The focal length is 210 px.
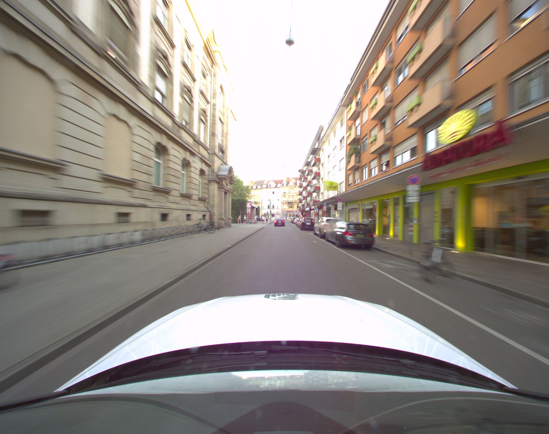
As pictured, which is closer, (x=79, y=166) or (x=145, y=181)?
(x=79, y=166)

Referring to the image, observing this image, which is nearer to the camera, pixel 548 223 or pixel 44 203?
pixel 44 203

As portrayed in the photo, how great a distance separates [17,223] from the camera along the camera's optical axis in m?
5.60

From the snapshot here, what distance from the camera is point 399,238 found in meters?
13.6

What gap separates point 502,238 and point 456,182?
277 cm

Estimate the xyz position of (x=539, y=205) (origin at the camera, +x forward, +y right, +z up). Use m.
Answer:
(10.21, 13.00, 0.50)

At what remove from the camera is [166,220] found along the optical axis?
523 inches

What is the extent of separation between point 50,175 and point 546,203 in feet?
61.2

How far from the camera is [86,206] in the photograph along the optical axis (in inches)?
300

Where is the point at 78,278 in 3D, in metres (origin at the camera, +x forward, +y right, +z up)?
(4.62, -4.50, -1.39)

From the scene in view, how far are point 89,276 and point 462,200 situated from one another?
13.3 meters

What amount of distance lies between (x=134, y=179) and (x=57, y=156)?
139 inches

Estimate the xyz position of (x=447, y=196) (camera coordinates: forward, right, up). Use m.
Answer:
(10.33, 8.51, 0.96)

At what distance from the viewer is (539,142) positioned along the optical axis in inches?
218

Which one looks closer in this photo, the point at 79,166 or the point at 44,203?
the point at 44,203

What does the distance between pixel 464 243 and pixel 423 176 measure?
11.3 feet

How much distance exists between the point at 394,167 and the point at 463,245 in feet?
24.0

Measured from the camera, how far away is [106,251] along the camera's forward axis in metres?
7.64

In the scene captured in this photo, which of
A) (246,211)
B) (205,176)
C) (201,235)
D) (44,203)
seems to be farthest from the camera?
(246,211)

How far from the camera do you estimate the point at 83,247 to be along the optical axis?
6.68m

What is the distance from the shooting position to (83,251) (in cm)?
748

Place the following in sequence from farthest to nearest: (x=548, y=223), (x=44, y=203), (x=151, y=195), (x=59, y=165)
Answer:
(x=151, y=195), (x=548, y=223), (x=59, y=165), (x=44, y=203)

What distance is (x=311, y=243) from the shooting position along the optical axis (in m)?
12.2
